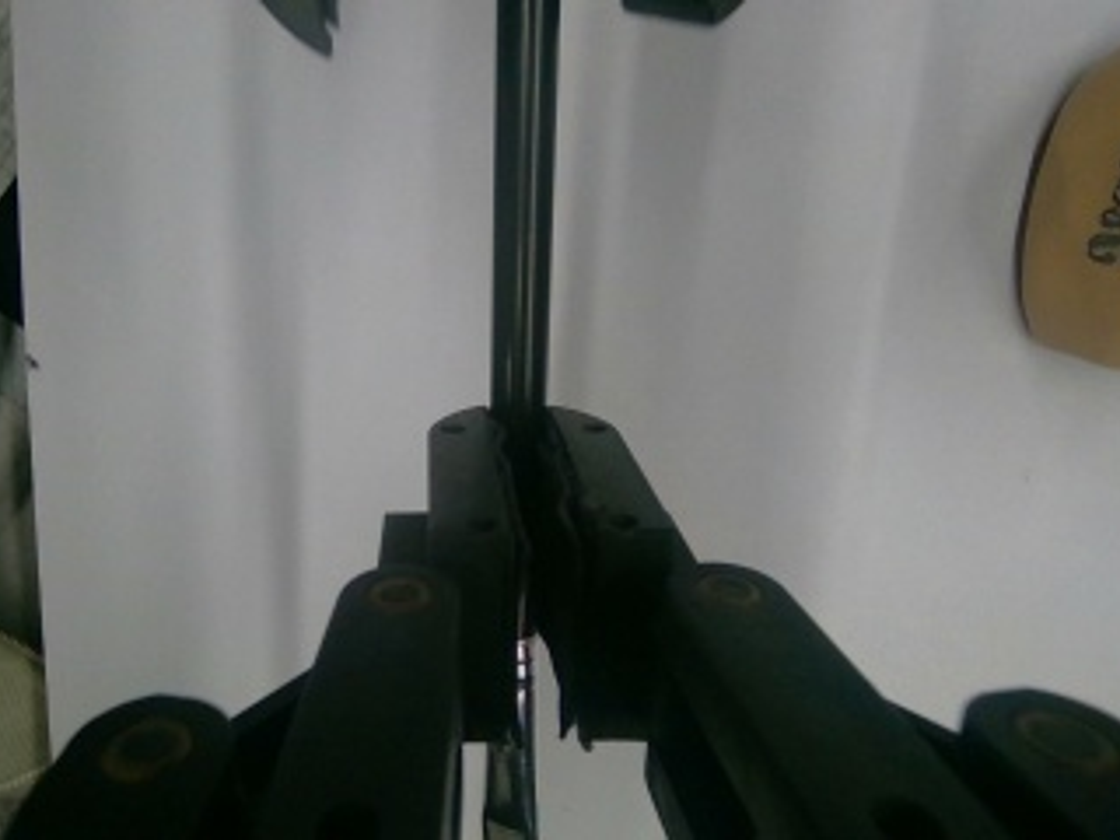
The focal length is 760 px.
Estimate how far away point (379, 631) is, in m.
0.06
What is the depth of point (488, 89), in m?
0.18
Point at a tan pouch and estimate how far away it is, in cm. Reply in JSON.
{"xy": [1107, 211], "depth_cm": 17.0}
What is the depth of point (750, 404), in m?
0.20
